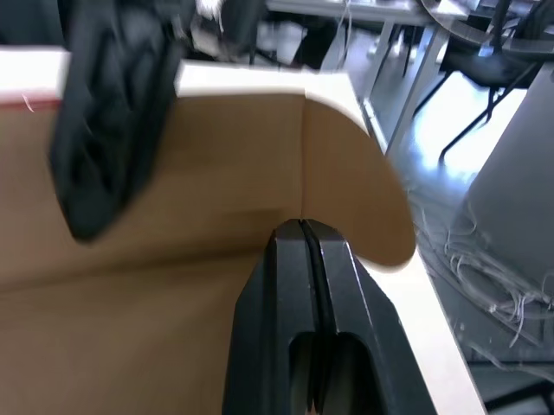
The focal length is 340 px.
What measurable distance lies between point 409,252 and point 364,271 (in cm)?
3.5

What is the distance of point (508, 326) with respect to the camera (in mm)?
923

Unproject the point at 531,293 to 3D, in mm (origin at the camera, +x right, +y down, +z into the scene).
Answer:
(741, 248, 979)

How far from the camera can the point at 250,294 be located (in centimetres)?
6.7

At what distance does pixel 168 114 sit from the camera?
10.6 centimetres

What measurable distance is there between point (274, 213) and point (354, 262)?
0.045 meters

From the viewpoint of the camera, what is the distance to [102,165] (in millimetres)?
103

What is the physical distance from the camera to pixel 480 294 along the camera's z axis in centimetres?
97.3

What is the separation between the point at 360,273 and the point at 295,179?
0.160 ft

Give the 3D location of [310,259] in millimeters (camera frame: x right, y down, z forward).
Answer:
(7, 11, 71)

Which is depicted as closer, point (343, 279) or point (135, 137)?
point (343, 279)

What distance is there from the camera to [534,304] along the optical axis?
96.3cm

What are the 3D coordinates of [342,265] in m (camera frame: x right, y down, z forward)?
(0.013, 0.012, 0.069)

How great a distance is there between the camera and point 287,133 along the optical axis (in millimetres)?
108

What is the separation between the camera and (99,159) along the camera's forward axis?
102mm

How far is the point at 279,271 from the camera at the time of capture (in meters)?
0.067

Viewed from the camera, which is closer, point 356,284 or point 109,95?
point 356,284

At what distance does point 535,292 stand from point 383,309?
3.928 ft

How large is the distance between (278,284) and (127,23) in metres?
0.087
